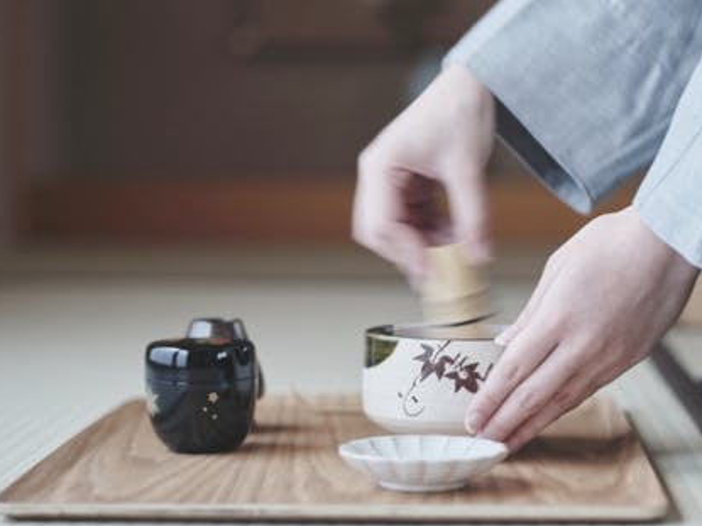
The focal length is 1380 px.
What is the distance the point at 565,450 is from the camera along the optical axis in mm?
1258

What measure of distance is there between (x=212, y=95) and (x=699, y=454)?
5332 mm

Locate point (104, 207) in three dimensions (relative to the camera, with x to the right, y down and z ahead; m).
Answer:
(-1.04, -0.23, 5.86)

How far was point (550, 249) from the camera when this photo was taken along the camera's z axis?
5.06 metres

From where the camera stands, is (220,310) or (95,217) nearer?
(220,310)

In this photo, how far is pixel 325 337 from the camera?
251 centimetres

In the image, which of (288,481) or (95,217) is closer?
(288,481)

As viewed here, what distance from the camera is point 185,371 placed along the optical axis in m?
1.23

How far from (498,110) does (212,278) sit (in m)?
2.36

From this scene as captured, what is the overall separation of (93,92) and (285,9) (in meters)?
0.96

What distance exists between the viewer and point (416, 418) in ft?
4.02

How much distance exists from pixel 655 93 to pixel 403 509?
60cm

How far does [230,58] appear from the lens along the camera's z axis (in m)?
6.48

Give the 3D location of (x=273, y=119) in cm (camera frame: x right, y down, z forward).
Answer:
(-36, -68, 651)

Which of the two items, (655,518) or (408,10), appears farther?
(408,10)

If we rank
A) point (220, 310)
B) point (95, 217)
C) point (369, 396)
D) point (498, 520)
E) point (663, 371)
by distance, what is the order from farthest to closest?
point (95, 217), point (220, 310), point (663, 371), point (369, 396), point (498, 520)

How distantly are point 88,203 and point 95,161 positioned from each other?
0.72 metres

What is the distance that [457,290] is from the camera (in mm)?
1287

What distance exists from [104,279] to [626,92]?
2.51m

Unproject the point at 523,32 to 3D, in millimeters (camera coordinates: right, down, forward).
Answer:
(176, -234, 1399)

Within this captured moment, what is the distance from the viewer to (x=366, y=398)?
1.28 meters

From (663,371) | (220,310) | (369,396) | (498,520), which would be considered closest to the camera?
(498,520)

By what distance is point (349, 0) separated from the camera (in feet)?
21.3
